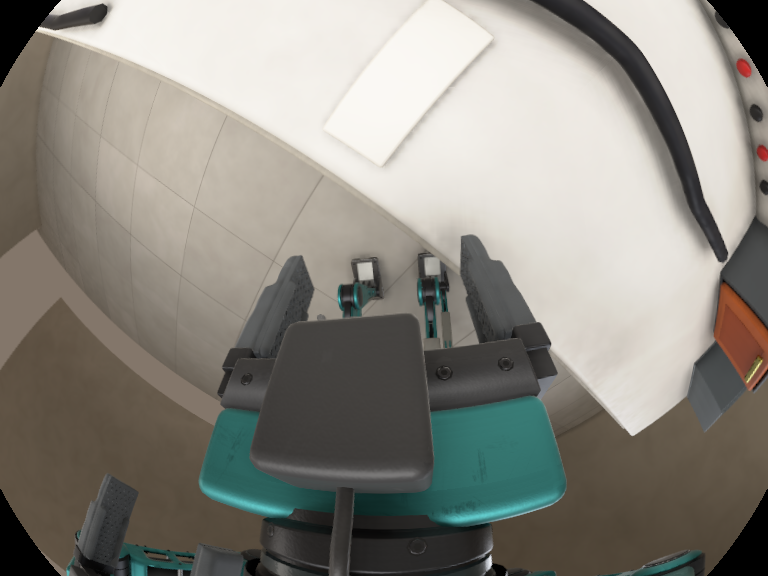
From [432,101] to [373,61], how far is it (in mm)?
44

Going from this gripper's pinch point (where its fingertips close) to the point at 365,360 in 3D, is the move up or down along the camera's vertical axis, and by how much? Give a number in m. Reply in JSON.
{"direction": "down", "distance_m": 0.028}

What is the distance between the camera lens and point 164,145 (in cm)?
78.9

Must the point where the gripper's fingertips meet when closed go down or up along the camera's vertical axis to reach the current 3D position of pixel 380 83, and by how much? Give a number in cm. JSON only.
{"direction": "up", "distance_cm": 10.7}

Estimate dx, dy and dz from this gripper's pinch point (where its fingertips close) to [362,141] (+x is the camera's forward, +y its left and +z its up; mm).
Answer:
(-13, 12, 76)

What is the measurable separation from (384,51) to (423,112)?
0.05 m

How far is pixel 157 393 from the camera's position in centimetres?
236.0

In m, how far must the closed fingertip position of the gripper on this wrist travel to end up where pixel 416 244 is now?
0.90

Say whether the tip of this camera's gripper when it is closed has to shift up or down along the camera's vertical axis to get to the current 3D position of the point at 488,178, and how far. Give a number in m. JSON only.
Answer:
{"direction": "up", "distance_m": 0.059}

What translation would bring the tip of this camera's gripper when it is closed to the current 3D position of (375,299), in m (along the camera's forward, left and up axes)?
(1.019, 0.037, -0.067)

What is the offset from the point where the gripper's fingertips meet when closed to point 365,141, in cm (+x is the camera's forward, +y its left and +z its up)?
(-1.3, 1.1, 7.6)

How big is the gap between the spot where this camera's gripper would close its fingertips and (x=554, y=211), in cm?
13.6

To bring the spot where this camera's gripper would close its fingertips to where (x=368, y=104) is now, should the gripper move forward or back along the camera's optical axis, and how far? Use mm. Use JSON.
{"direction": "back", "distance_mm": 27}

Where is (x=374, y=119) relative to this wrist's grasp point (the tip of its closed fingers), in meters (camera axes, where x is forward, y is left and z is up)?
(-0.022, 0.005, 0.088)

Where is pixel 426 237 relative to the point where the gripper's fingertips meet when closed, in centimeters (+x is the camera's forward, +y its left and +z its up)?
(3.0, -3.2, 2.2)

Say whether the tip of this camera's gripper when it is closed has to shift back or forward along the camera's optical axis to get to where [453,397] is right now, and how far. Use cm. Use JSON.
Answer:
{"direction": "back", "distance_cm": 9.7}

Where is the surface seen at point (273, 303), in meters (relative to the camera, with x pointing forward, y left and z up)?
(0.119, 0.054, -0.008)

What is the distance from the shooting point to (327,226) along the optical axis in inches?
39.92

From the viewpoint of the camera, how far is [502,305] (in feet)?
0.32

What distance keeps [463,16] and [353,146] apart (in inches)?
4.51
